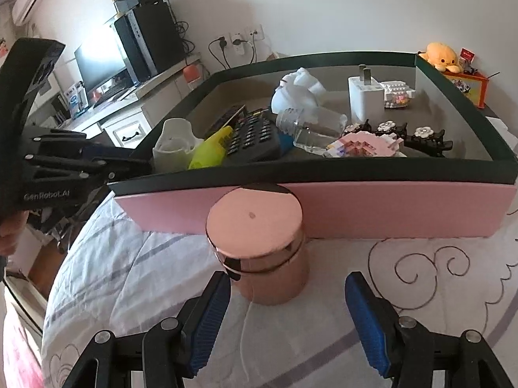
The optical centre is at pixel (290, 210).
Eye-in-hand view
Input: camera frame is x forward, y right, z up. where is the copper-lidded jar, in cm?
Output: [10.2, -1.3, -0.6]
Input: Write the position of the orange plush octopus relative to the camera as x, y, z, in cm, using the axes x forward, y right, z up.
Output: [68.5, 64.0, 66.4]
